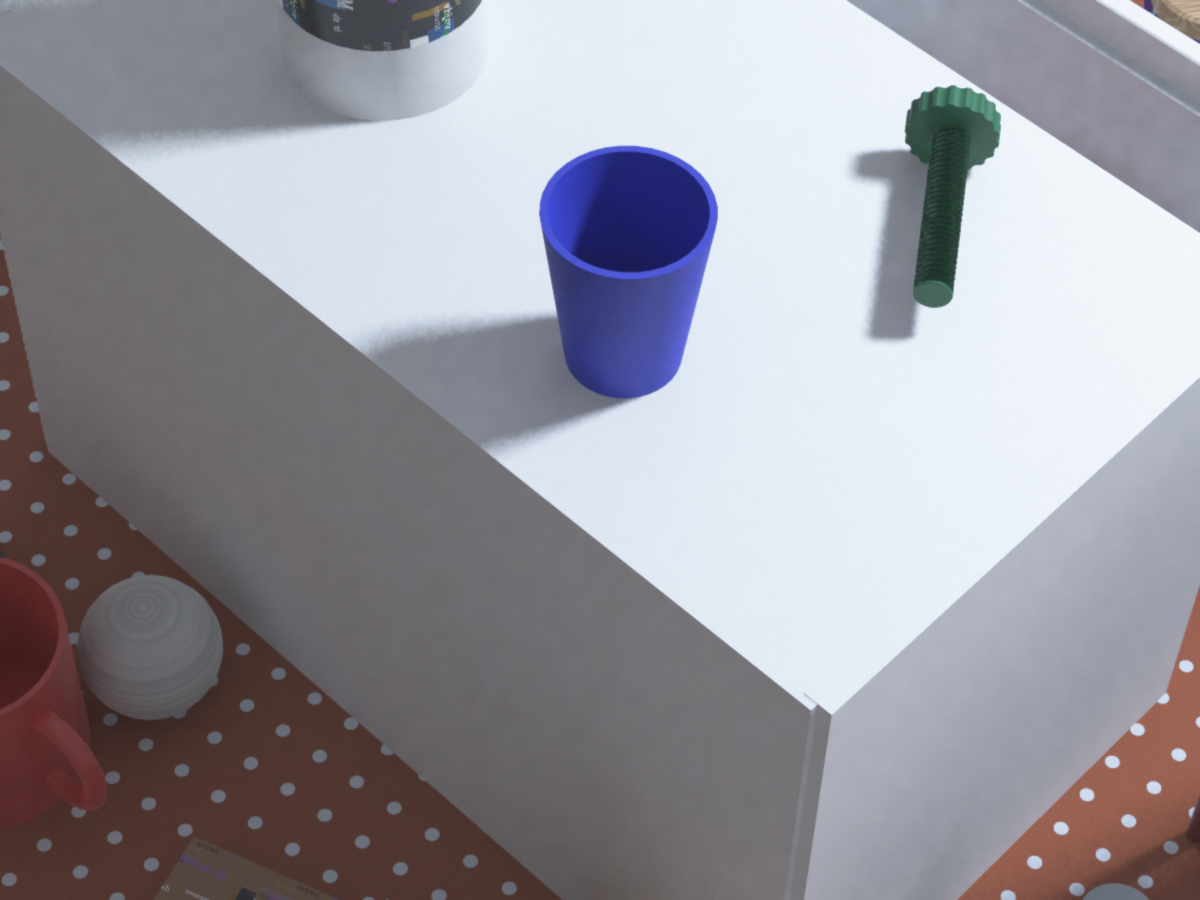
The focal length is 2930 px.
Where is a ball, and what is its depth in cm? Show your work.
Position in the image: (149, 647)
Edges: (85, 615), (214, 679)
Size in the image = √((214 - 85)² + (679 - 615)²) = 144 px
Real size ≈ 6.6 cm
Depth = focal length × real size / size in the image = 2930 × 6.6 / 144 = 134.3 cm
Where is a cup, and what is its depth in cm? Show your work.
Position in the image: (628, 234)
Edges: (583, 385), (645, 147)
Size in the image = √((645 - 583)² + (385 - 147)²) = 246 px
Real size ≈ 9.5 cm
Depth = focal length × real size / size in the image = 2930 × 9.5 / 246 = 113.2 cm
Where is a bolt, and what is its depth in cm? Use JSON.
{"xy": [950, 150], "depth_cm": 116.8}
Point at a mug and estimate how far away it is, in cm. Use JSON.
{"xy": [43, 712], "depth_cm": 128.3}
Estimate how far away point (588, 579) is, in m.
1.106
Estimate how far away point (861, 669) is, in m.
1.048
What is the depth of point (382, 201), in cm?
118.1
